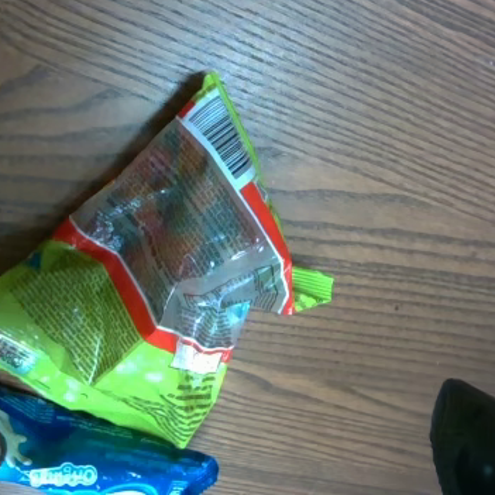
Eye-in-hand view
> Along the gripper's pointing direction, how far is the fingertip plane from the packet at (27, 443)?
Estimated 8.5 cm.
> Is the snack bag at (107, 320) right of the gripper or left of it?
From what I can see, left.
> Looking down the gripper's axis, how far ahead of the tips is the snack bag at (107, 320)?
Around 9.7 cm to go.
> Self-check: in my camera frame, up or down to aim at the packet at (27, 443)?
Down, in the camera frame.
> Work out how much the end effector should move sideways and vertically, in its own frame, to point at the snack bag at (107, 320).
Shift 3.3 cm left and 4.8 cm down.
